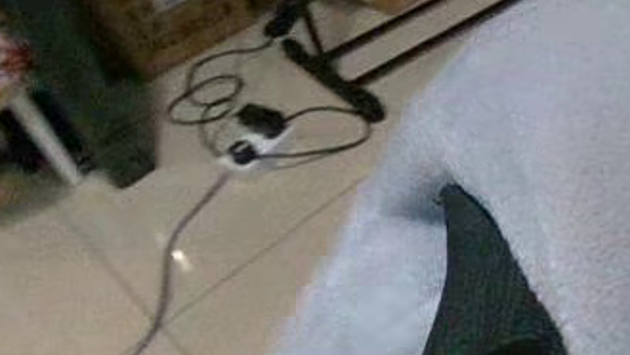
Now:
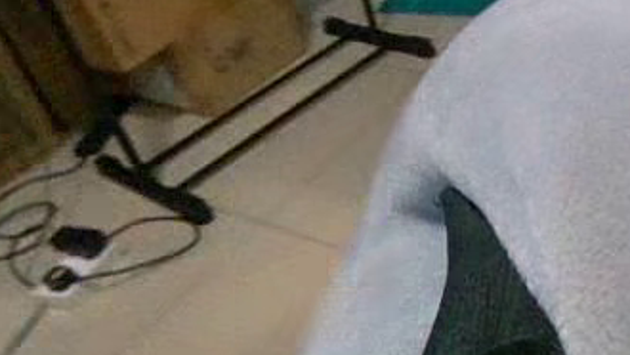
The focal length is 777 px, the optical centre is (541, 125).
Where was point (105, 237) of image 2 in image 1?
[285, 120]
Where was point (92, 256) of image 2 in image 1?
[272, 136]
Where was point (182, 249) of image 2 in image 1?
[352, 142]
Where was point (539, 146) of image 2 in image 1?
moved
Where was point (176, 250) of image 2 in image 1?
[347, 143]
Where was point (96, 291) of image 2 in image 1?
[273, 169]
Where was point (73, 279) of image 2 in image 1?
[253, 155]
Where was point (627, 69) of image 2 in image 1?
moved
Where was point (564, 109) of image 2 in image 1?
moved
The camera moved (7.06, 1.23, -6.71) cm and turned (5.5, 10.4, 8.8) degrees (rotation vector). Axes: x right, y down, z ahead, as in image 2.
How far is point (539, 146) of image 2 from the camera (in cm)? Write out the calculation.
Same point in image 1: it moved, so can't triangulate
Depth ≈ 7.0 cm
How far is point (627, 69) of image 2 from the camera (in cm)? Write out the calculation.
Same point in image 1: it moved, so can't triangulate
Depth ≈ 7.4 cm
